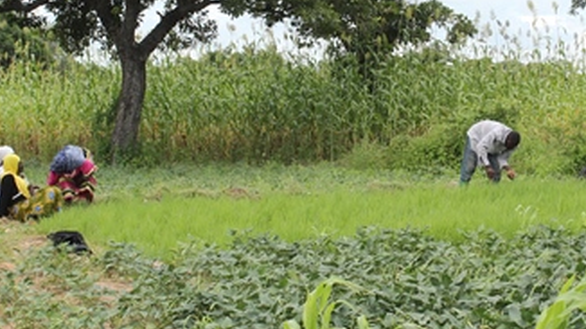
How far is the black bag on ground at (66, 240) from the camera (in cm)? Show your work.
Edge pixels: (47, 236), (89, 248)
Actual size: about 33.3 cm
Size in pixels = sqrt((89 - 47)^2 + (248 - 236)^2) = 44 px
Focal length: about 1070 px
Depth = focal length * actual size / size in pixels = 1070 * 33.3 / 44 = 809.8 cm
